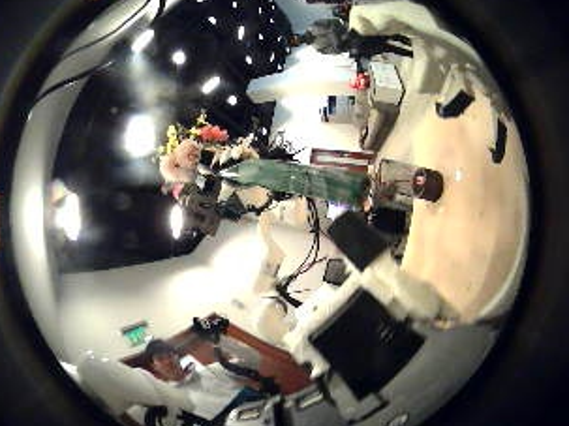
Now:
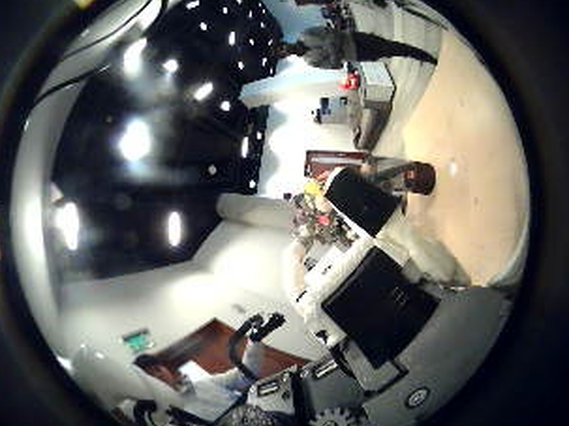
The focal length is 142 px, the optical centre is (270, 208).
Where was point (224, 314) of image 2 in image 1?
[223, 309]
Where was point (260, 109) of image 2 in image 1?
[266, 105]
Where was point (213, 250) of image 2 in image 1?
[214, 245]
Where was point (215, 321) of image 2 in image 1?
[214, 316]
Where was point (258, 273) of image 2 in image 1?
hidden
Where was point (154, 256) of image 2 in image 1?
[156, 248]
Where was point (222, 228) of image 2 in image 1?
[224, 222]
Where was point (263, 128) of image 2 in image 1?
[269, 124]
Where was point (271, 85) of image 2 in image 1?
[278, 81]
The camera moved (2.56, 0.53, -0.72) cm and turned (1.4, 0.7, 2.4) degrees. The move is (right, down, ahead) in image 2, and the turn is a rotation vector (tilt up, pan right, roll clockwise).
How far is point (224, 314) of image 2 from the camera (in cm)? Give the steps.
In image 1: (223, 309)
Lens distortion: too large to triangulate
Depth ~ 151.2 cm
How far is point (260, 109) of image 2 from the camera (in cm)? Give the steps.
In image 1: (266, 105)
Lens distortion: too large to triangulate
Depth ~ 492.2 cm
